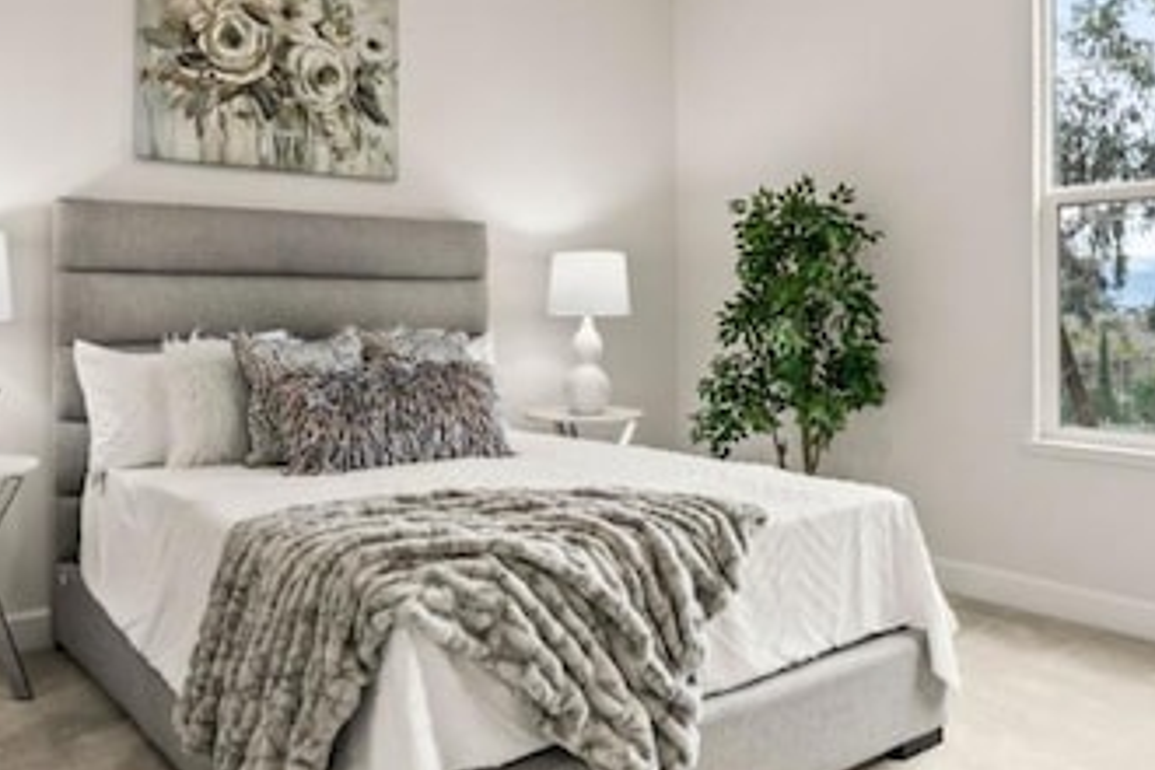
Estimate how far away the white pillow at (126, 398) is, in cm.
326.8
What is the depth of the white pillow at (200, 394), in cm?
324.8
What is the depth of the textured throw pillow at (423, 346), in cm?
370.1
